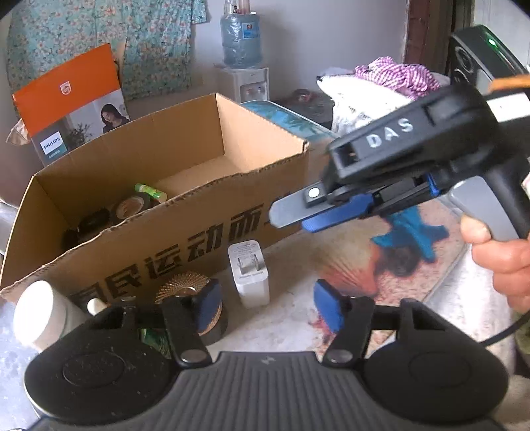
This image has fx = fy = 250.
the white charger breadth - 2.9 cm
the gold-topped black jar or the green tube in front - the gold-topped black jar
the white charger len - 6.4 cm
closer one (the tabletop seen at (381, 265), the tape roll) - the tabletop
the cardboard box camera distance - 19.4 cm
